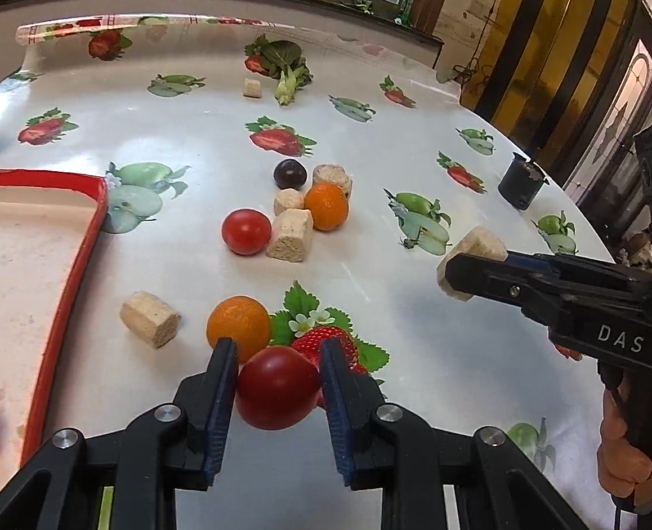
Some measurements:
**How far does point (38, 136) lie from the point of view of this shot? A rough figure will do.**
It's roughly 253 millimeters from the lens.

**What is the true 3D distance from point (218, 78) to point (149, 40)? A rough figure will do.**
It comes to 145 millimeters.

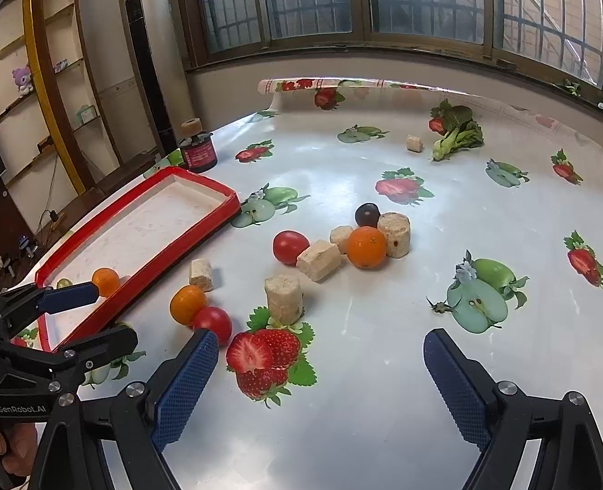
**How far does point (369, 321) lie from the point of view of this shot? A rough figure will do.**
It's roughly 210 millimeters from the lens.

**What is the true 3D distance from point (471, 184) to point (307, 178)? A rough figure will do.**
It comes to 230 millimeters.

